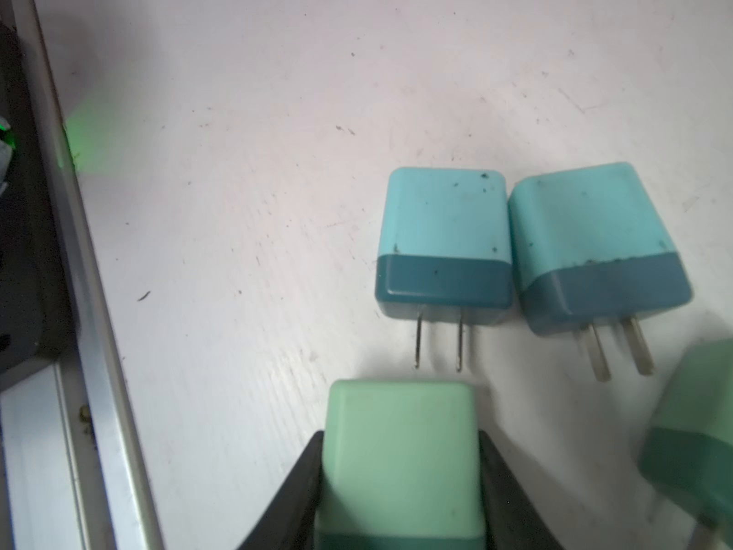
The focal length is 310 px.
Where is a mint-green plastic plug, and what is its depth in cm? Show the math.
Pixel: (398, 457)
Edges: (322, 464), (480, 464)
Span in pixels = 480 - 322 = 158 px
True span ≈ 3.9 cm
Depth = focal length · true span / span in pixels = 310 · 3.9 / 158 = 7.7 cm
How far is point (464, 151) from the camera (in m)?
0.131
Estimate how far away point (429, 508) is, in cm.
7.1
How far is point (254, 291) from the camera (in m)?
0.119
